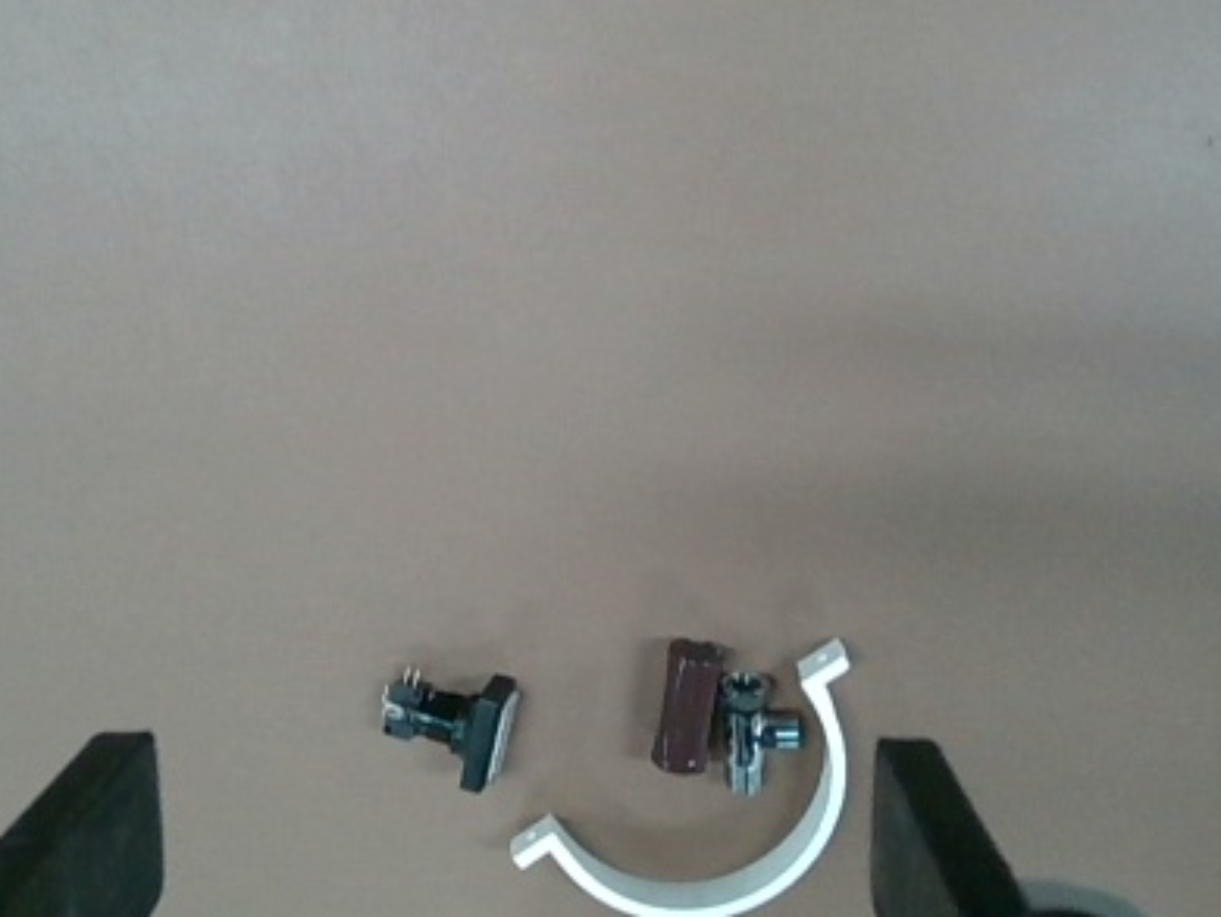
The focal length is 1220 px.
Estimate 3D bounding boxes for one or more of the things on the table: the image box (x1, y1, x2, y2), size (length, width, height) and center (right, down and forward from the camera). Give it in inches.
1. dark brown knob: [651, 638, 726, 776], [2.4, 1.0, 1.0], [1.5, 4.8, 24.6] in

